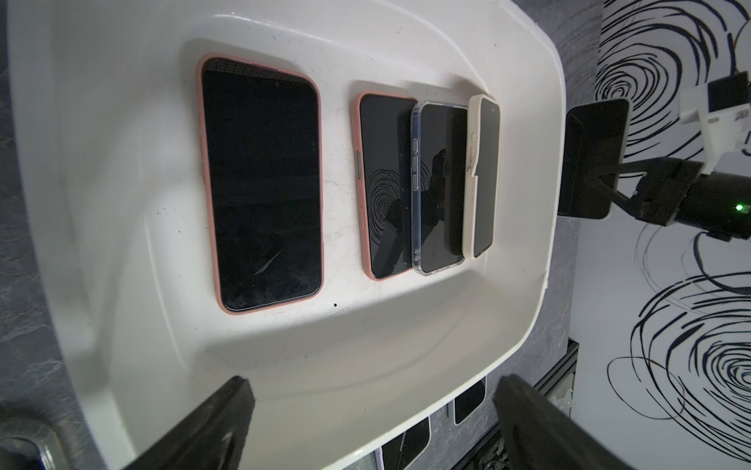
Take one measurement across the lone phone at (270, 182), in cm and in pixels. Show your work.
Physical size ≈ 7.0 cm
Opposite edges: (209, 186), (320, 179)
Size in the image = √((320 − 209)² + (186 − 179)²) = 111 px
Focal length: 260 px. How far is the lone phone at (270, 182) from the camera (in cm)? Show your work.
Distance = focal length × physical size / size in the image = 260 × 7.0 / 111 = 16.4 cm
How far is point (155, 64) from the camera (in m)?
0.144
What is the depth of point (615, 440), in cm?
60.1
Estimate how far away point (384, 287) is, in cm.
25.9
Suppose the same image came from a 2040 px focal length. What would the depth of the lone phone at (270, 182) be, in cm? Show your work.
Distance = focal length × physical size / size in the image = 2040 × 7.0 / 111 = 128.6 cm
